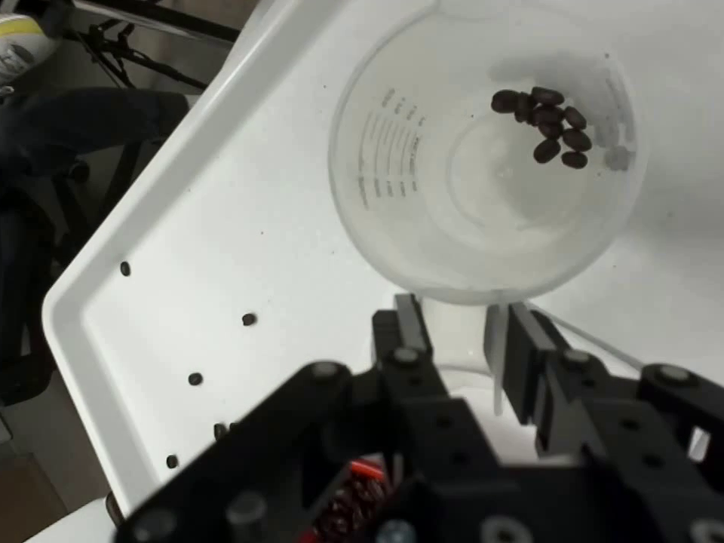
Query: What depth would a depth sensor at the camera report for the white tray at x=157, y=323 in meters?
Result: 0.412 meters
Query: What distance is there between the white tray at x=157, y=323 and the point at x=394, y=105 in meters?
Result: 0.302 meters
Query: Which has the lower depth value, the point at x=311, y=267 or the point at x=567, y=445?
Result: the point at x=567, y=445
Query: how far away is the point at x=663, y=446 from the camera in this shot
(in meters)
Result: 0.094 meters
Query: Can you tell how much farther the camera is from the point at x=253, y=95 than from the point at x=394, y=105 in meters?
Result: 0.142 meters
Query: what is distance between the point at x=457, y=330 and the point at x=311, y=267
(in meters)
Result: 0.167 meters
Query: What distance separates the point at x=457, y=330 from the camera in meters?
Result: 0.169 meters
